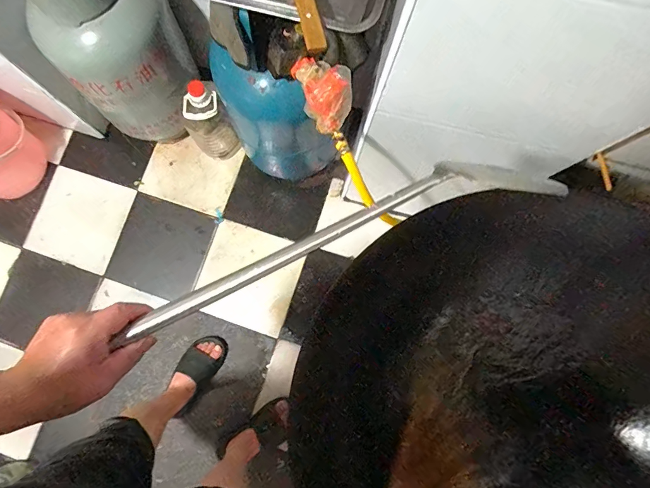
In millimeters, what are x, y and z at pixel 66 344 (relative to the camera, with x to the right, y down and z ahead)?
(-214, 84, 317)

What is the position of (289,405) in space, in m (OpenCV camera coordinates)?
(-0.110, 0.492, 1.230)

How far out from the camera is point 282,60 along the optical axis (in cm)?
73.1

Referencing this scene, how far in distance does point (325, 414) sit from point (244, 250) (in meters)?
0.561

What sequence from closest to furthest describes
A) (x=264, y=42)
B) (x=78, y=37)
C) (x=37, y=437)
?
(x=264, y=42) → (x=78, y=37) → (x=37, y=437)

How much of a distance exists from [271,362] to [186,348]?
0.266 metres

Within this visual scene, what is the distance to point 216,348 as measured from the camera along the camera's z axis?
46.79 inches

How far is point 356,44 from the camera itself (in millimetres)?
770

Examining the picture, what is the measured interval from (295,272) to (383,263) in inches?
10.52

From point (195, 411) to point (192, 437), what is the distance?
72 millimetres

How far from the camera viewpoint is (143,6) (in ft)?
2.936

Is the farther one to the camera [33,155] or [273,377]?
[33,155]

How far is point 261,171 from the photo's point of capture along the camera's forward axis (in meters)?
1.277

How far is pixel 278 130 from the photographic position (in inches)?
41.69

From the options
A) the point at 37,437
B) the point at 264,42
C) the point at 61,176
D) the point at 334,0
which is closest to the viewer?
the point at 334,0

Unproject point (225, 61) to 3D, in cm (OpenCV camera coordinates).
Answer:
(-22.9, -42.0, 91.3)

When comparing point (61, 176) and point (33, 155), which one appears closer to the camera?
point (61, 176)

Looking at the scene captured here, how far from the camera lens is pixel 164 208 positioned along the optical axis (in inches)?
51.43

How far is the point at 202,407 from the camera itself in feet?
3.890

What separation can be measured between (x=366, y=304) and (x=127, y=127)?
0.897 m

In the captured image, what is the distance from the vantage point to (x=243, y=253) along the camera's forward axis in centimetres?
126.1

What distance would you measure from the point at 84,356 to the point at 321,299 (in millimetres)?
941

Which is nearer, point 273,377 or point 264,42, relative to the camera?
point 264,42
